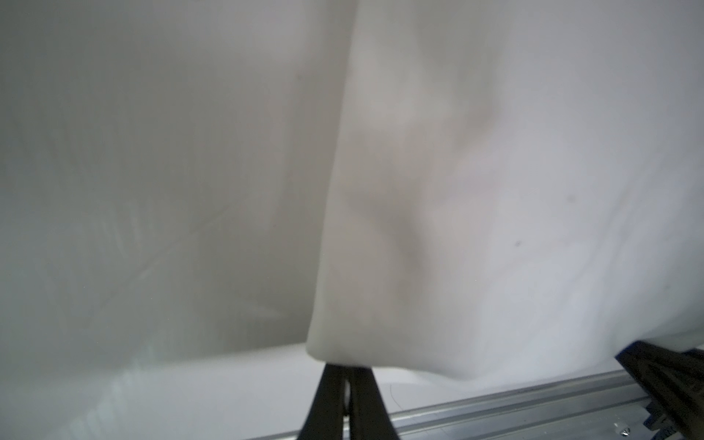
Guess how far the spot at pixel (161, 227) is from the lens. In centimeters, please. 7.1 cm
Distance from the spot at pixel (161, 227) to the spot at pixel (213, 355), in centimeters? 5.3 cm
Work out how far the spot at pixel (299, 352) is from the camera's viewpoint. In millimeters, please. 104 mm
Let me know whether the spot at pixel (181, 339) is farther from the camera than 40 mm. yes
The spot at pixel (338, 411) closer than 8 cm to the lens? yes
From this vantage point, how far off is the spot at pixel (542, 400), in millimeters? 178 mm
